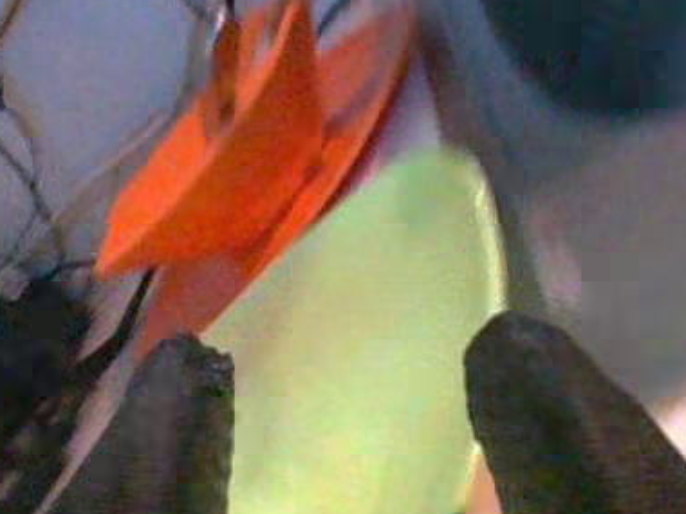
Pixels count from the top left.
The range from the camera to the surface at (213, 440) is 0.080 m.
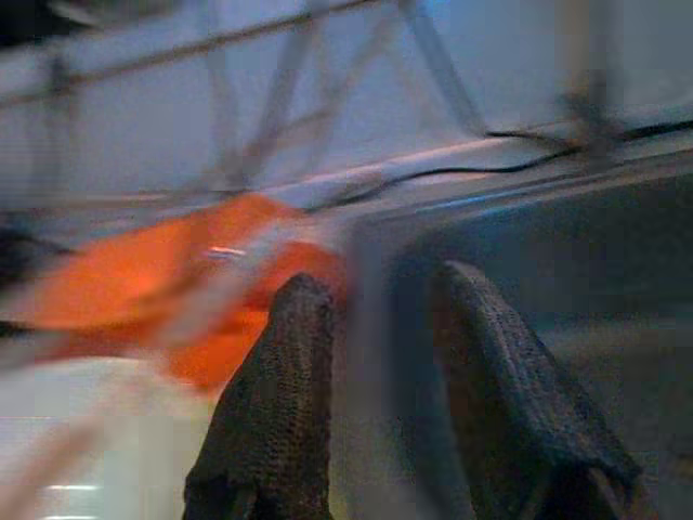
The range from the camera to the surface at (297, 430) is 0.062 m.
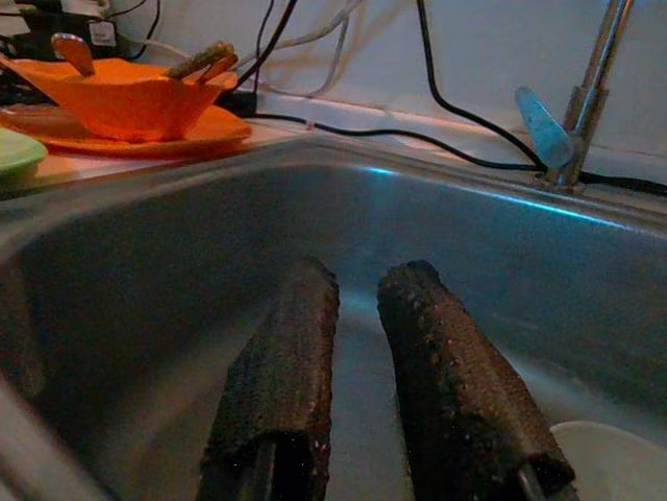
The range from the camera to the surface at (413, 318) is 0.078 m.
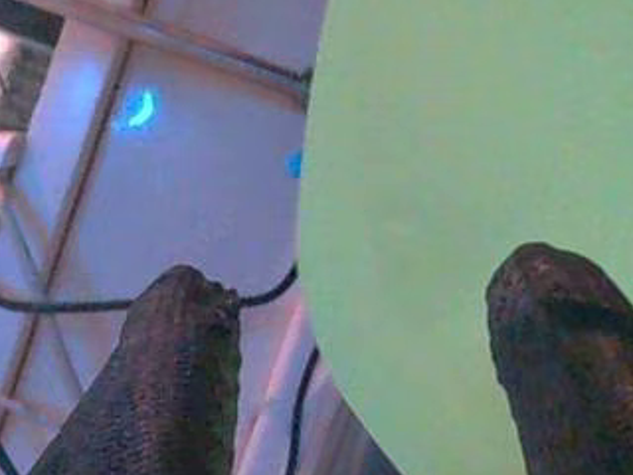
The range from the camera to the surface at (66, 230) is 0.512 m.
